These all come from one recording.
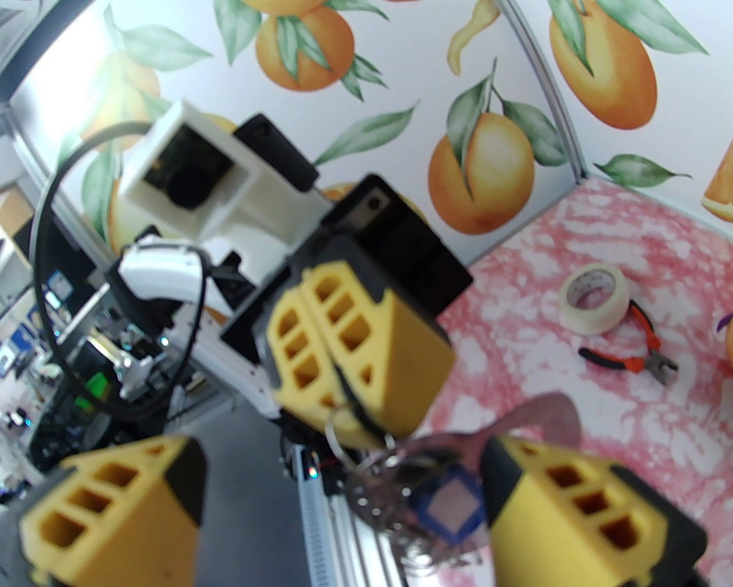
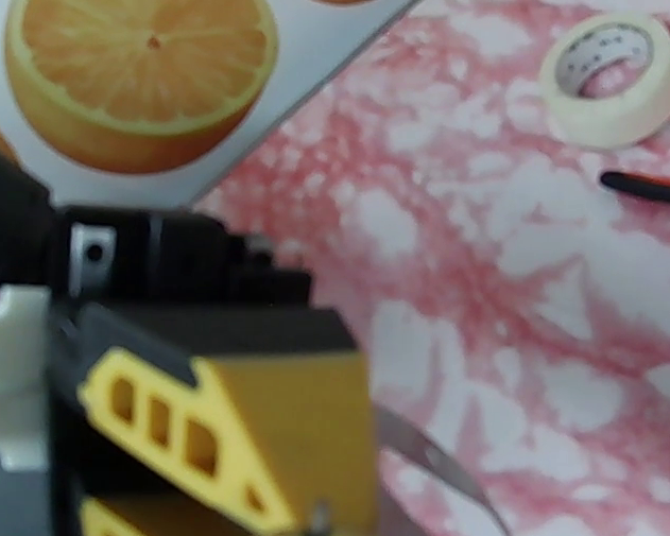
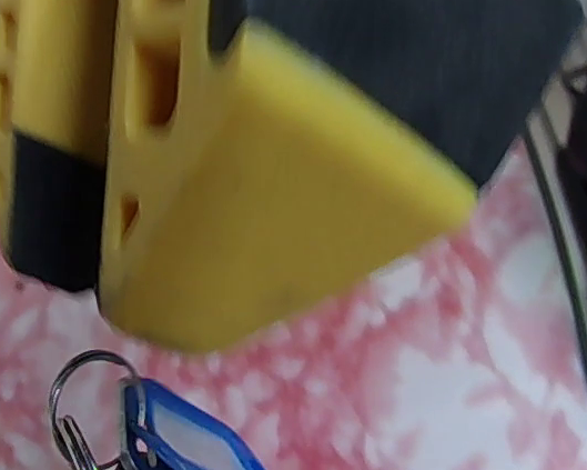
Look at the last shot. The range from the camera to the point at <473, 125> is 77 mm.
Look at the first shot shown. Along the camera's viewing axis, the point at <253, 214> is 153 mm out.
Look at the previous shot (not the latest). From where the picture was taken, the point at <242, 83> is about 780 mm away.
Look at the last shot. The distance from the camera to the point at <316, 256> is 80 mm.
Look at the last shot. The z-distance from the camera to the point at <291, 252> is 79 mm.
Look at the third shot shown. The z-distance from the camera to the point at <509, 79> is 81 mm.
